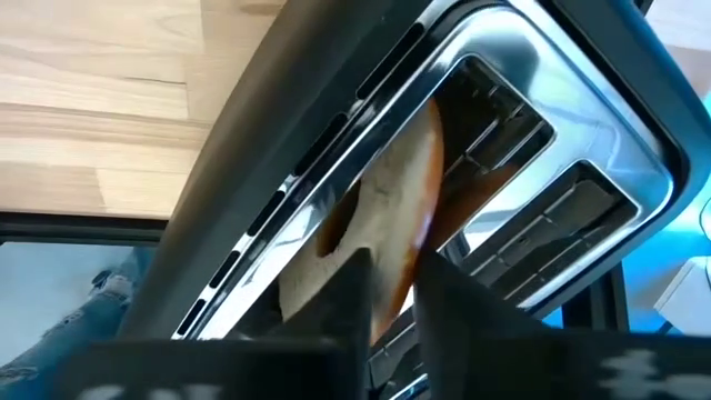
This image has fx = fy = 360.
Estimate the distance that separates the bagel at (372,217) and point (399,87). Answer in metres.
0.038 m.

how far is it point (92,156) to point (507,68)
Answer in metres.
0.316 m.

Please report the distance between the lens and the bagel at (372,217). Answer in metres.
0.107 m.

